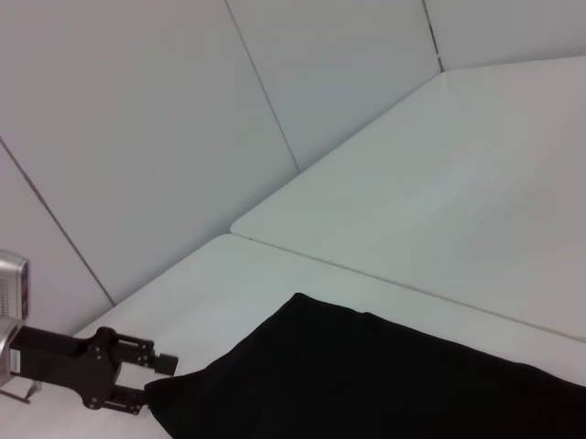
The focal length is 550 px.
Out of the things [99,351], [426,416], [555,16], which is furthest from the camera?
[555,16]

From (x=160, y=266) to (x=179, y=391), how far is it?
0.32 m

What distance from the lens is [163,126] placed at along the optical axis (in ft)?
2.71

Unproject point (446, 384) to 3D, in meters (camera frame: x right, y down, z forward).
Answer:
(0.118, 0.130, 0.444)

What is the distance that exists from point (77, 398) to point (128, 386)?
72mm

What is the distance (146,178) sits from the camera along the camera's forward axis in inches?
32.51

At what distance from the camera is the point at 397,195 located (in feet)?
2.48

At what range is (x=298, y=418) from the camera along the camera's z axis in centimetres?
47.5

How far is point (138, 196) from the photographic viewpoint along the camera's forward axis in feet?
2.70

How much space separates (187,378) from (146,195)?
338mm

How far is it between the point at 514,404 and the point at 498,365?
4.0 centimetres

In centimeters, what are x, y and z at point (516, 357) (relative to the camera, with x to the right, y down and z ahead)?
(17.3, 10.7, 44.2)

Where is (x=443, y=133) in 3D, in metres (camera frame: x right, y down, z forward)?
(0.227, -0.137, 0.872)

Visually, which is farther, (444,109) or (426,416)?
(444,109)

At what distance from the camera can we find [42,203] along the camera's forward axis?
0.75m

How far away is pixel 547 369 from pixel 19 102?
2.193ft

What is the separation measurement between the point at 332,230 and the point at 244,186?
238 mm

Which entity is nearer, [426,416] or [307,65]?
[426,416]

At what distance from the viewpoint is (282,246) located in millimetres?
768

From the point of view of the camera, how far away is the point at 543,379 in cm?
41.2

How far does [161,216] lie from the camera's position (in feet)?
2.79

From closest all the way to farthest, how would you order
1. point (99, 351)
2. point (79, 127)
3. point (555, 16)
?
point (99, 351) → point (79, 127) → point (555, 16)
